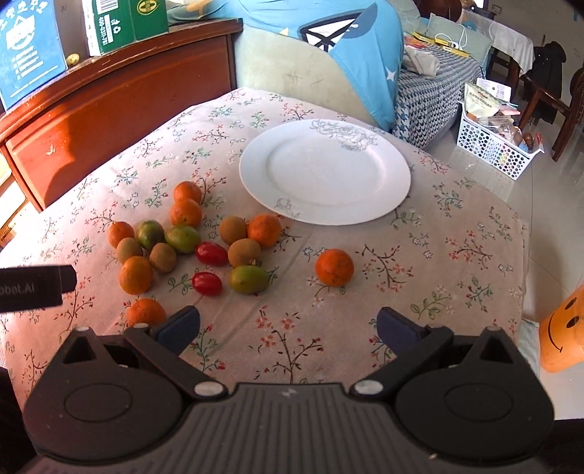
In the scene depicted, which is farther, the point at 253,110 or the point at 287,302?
the point at 253,110

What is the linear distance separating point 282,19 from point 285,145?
243 mm

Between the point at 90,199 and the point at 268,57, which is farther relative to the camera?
the point at 268,57

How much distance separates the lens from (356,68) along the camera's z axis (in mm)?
328

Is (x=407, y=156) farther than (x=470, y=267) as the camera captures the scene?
Yes

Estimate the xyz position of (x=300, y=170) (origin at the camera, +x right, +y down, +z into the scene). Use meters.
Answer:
(0.015, -0.090, 0.317)

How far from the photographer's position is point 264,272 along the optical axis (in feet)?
0.722

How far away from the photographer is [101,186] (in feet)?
1.051

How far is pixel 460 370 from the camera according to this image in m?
0.055

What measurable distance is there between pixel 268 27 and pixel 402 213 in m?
0.390

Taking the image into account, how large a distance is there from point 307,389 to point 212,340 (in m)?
0.159

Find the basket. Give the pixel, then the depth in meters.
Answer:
(489, 146), 0.879 meters

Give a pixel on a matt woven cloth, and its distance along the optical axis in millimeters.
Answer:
(438, 255), 245 millimeters

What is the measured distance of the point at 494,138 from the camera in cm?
82.9

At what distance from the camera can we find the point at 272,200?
27.2cm

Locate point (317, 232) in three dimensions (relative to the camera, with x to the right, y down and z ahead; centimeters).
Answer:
(2.9, -1.3, 26.4)

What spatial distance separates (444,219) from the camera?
0.272 meters

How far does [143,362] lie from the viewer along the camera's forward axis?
0.068m

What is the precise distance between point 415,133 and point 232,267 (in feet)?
1.974

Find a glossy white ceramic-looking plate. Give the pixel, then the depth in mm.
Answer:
(325,171), 314 mm
